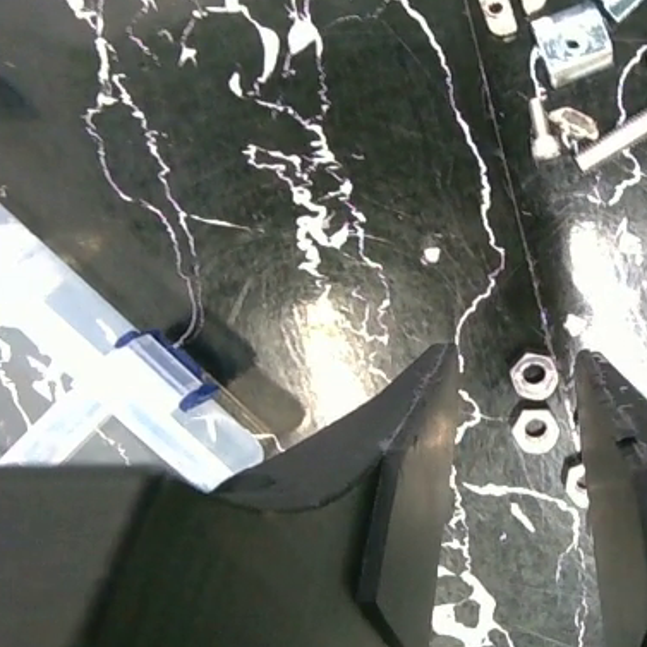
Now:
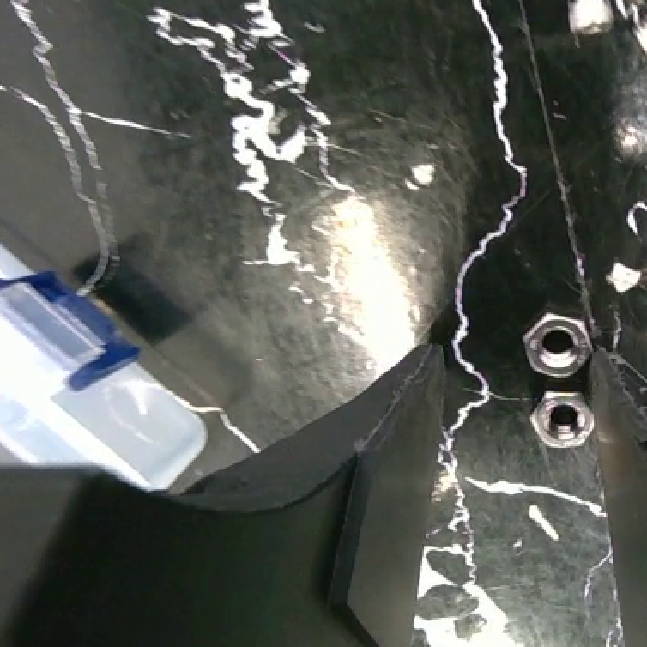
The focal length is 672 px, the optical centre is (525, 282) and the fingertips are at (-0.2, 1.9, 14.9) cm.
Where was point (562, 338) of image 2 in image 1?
[537, 370]
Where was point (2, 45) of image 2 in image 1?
[135, 170]
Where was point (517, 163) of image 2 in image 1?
[498, 246]
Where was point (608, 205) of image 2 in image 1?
[562, 273]
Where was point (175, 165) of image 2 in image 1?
[253, 251]
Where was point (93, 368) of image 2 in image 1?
[196, 395]
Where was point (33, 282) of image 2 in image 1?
[151, 334]
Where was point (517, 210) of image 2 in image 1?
[498, 278]
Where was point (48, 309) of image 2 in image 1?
[166, 353]
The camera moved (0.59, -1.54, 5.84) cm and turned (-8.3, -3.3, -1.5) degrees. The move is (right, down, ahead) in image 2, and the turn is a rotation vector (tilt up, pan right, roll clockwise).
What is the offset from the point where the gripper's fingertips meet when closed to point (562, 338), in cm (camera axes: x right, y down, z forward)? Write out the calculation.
In image 1: (537, 370)
Lens distortion: small
With the camera's turn undone = (537, 370) rotated by (8.3, 3.3, 1.5) degrees = (575, 273)
Parallax in y = 273 - 338 = -65 px
Pixels from centre = 273 - 282 = -9 px
Depth = (focal length * move down - pixels from centre * move ahead) / parallax = (672 * (-1.54) - (-9) * 5.84) / (-65) = (-1034.88 - (-52.56)) / (-65) = -982.32 / (-65) = 15.1 cm
Right of the camera = (x - centre x) * depth / focal length = (562 - 525) * 15.1 / 672 = 0.8 cm
Down from the camera = (y - centre y) * depth / focal length = (338 - 282) * 15.1 / 672 = 1.3 cm
From the fingertips = (right, down, depth) - fingertips = (0.8, 1.3, 15.1) - (-0.2, 1.9, 14.9) = (1.0, -0.6, 0.2) cm
Between the fingers? maybe
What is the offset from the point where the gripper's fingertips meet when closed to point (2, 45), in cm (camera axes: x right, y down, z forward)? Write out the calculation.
In image 1: (135, 170)
Lens distortion: small
With the camera's turn undone = (135, 170) rotated by (8.3, 3.3, 1.5) degrees = (177, 62)
Parallax in x = 177 - 2 = 175 px
Pixels from centre = 177 - 525 = -348 px
Depth = (focal length * move right - pixels from centre * move ahead) / parallax = (672 * 0.59 - (-348) * 5.84) / 175 = (396.48 - (-2032.32)) / 175 = 2428.8 / 175 = 13.9 cm
Right of the camera ≈ -11.0 cm
Down from the camera ≈ -5.0 cm
From the fingertips = (right, down, depth) - fingertips = (-11.0, -5.0, 13.9) - (-0.2, 1.9, 14.9) = (-10.8, -6.9, -1.0) cm
Between the fingers? no
